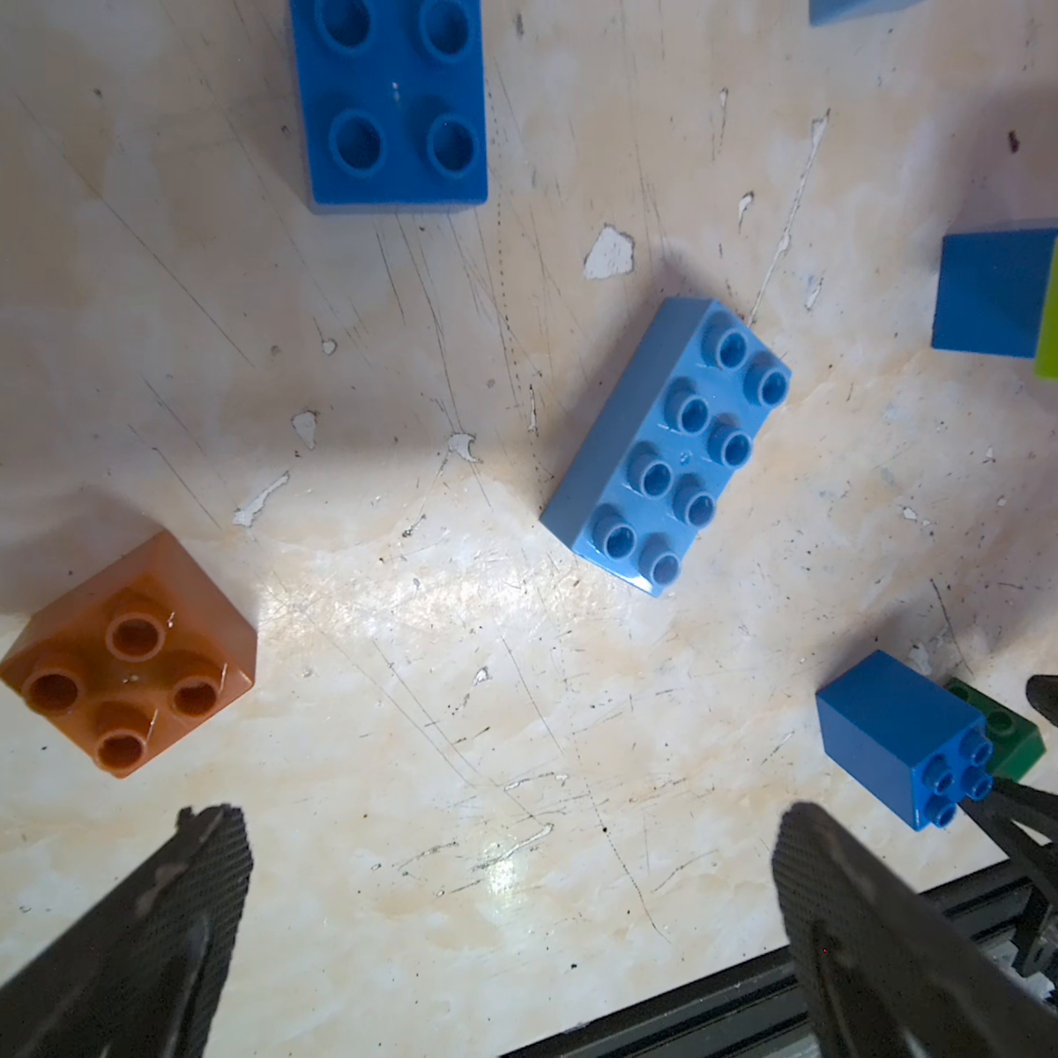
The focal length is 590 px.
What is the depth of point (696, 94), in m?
0.136
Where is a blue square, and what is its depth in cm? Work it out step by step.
Pixel: (388, 56)
Edge pixels: (301, 107), (484, 101)
Span in pixels = √((484 - 301)² + (107 - 101)²) = 183 px
True span ≈ 3.1 cm
Depth = focal length × true span / span in pixels = 590 × 3.1 / 183 = 10.0 cm
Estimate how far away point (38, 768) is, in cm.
13.0
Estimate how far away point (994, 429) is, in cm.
21.0
